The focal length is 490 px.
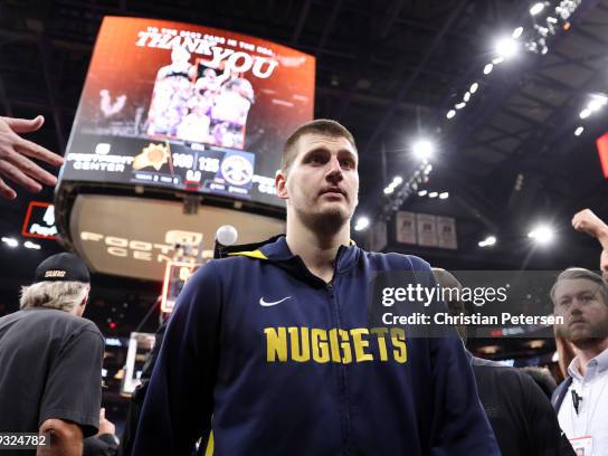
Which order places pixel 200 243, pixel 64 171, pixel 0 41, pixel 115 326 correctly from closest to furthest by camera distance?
pixel 64 171
pixel 200 243
pixel 0 41
pixel 115 326

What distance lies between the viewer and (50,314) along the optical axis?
2636 millimetres

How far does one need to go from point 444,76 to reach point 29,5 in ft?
29.1

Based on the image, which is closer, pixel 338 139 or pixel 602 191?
pixel 338 139

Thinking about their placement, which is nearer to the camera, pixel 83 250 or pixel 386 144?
pixel 83 250

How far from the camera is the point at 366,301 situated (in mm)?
1731

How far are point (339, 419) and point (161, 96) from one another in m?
7.53

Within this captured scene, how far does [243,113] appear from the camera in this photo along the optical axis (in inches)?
327

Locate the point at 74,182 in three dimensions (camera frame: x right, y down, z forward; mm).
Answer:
(-3360, -662, 7211)

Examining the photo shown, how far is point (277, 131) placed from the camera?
8331 mm

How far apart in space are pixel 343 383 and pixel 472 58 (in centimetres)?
1047

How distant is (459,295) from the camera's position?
201 centimetres

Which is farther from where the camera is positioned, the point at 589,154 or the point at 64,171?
the point at 589,154

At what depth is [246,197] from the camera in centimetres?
753

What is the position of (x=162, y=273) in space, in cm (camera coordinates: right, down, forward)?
(-320, 102, 1115)

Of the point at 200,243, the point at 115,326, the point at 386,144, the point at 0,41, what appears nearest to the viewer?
the point at 200,243

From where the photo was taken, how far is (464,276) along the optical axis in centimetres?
207

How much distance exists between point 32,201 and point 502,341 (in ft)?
49.1

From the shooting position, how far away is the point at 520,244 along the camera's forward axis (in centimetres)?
1289

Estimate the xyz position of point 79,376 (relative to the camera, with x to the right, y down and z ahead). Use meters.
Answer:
(-1.11, 0.73, 2.44)

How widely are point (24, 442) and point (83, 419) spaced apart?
0.86 ft

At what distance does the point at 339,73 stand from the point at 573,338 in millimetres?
10510

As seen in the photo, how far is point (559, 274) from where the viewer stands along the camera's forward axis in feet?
7.80
